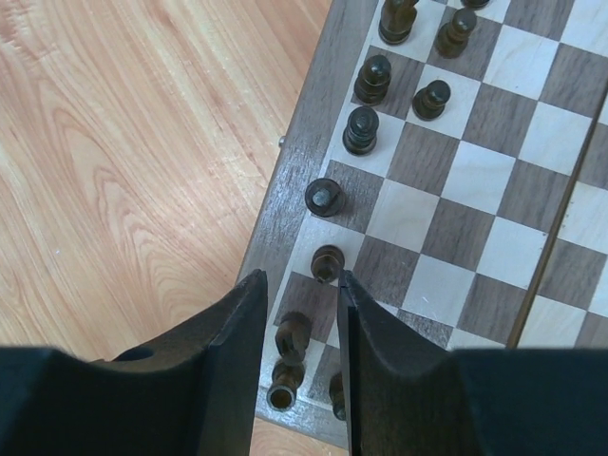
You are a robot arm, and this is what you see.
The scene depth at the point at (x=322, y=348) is 21.6 cm.
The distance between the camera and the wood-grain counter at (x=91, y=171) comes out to 24.6 cm.
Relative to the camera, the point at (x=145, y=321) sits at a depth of 24.9 cm.
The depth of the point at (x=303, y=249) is 21.5 cm.
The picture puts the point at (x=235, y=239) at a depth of 24.2 cm.
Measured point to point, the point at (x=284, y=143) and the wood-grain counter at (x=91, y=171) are 12.1 cm apart.
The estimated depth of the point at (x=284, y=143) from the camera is 21.3 cm.
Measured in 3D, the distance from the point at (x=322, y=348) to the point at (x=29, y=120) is 21.8 cm.
